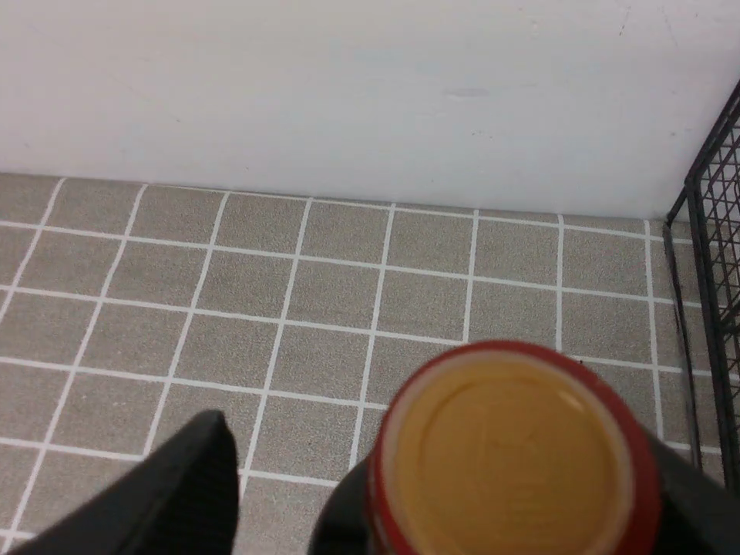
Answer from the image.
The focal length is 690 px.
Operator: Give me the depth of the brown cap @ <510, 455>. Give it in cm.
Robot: Depth: 7.1 cm.
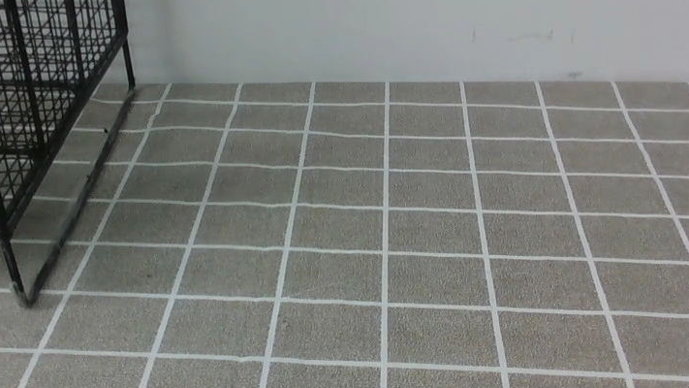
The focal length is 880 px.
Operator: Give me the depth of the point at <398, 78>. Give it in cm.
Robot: Depth: 62.7 cm.
